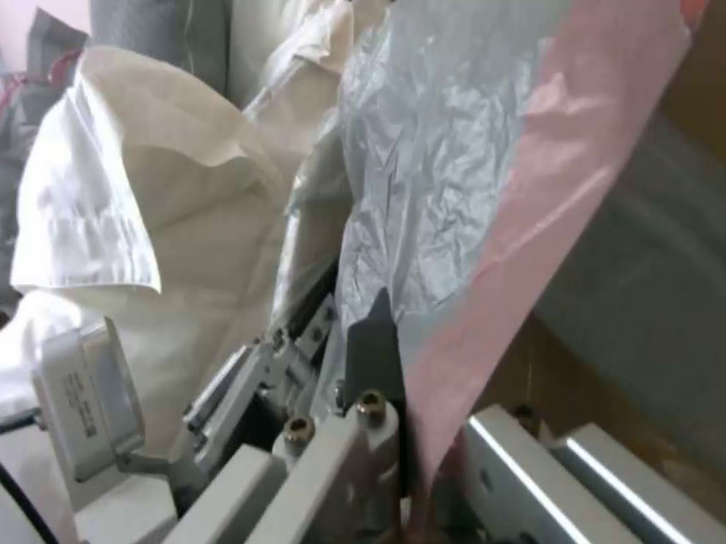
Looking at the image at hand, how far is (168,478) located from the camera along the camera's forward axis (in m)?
0.184

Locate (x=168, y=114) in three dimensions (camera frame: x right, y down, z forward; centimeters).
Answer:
(-17.2, -10.5, 32.7)

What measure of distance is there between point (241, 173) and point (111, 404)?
0.749 ft

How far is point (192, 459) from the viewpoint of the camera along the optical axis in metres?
0.192

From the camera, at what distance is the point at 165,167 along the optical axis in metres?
0.319

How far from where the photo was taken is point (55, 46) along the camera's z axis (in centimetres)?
76.3

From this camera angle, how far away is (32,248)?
34.2 centimetres

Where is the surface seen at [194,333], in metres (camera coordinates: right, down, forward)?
(-0.176, 0.048, 0.388)

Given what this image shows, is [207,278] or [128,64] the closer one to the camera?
[128,64]

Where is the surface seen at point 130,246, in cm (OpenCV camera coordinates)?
(-20.2, -1.7, 32.1)

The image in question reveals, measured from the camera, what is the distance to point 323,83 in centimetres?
53.3

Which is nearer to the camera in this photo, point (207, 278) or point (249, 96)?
point (207, 278)

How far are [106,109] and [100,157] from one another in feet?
0.106

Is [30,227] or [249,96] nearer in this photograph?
[30,227]

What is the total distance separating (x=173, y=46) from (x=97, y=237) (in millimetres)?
293

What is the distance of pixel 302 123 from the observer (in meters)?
0.517

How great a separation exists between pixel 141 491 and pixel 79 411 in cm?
4.0

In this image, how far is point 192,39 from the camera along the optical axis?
532mm

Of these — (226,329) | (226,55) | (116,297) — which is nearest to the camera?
(116,297)

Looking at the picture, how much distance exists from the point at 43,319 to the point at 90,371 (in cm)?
24.3

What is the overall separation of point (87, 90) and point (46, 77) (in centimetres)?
63.4

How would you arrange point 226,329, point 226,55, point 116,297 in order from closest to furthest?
point 116,297, point 226,329, point 226,55

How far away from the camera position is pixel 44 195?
0.322m
